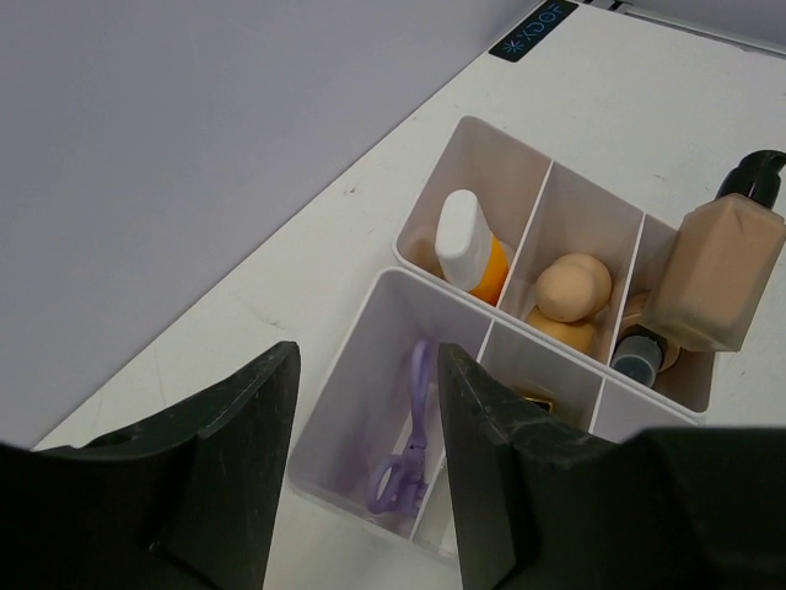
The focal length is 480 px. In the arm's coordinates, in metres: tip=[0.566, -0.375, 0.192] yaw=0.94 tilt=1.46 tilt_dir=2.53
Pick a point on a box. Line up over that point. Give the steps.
Box: pixel (342, 393)
Going straight down, the gripper lands at: (422, 478)
Offset right in the image ≈ -0.020 m
Offset up in the image ≈ 0.007 m
Image right, in the arm's axes = (cos(yaw), sin(yaw)) = (cos(0.94), sin(0.94)) = (0.590, 0.808)
Image up, in the arm's axes = (-sin(yaw), cos(yaw)) = (-0.808, 0.590)
Move = offset right * image right + offset up * image up = -0.020 * (0.590, 0.808) + 0.007 * (-0.808, 0.590) = (-0.017, -0.012) m
Target = tip + move = (0.566, -0.375) + (-0.017, -0.012) = (0.549, -0.387) m
Length of the move = sqrt((-0.017)^2 + (-0.012)^2) = 0.021 m
Lined up to begin with (within 0.02 m)? 0.021 >= 0.02, so no
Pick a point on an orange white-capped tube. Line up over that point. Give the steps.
Orange white-capped tube: pixel (469, 246)
Going straight down, the gripper lands at: (422, 478)
Offset right in the image ≈ 0.035 m
Offset up in the image ≈ 0.054 m
Image right, in the arm's axes = (cos(yaw), sin(yaw)) = (cos(0.94), sin(0.94)) = (0.590, 0.808)
Image up, in the arm's axes = (-sin(yaw), cos(yaw)) = (-0.808, 0.590)
Move = offset right * image right + offset up * image up = 0.035 * (0.590, 0.808) + 0.054 * (-0.808, 0.590) = (-0.023, 0.060) m
Target = tip + move = (0.566, -0.375) + (-0.023, 0.060) = (0.543, -0.315) m
Length of the move = sqrt((-0.023)^2 + 0.060^2) = 0.064 m
Lined up to begin with (within 0.02 m)? 0.064 >= 0.02, so no
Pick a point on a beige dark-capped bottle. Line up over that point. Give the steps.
Beige dark-capped bottle: pixel (719, 277)
Going straight down, the gripper lands at: (422, 478)
Offset right in the image ≈ 0.147 m
Offset up in the image ≈ 0.060 m
Image right, in the arm's axes = (cos(yaw), sin(yaw)) = (cos(0.94), sin(0.94)) = (0.590, 0.808)
Image up, in the arm's axes = (-sin(yaw), cos(yaw)) = (-0.808, 0.590)
Move = offset right * image right + offset up * image up = 0.147 * (0.590, 0.808) + 0.060 * (-0.808, 0.590) = (0.038, 0.154) m
Target = tip + move = (0.566, -0.375) + (0.038, 0.154) = (0.604, -0.221) m
Length of the move = sqrt(0.038^2 + 0.154^2) = 0.159 m
Lined up to begin with (within 0.02 m)? 0.159 >= 0.02, so no
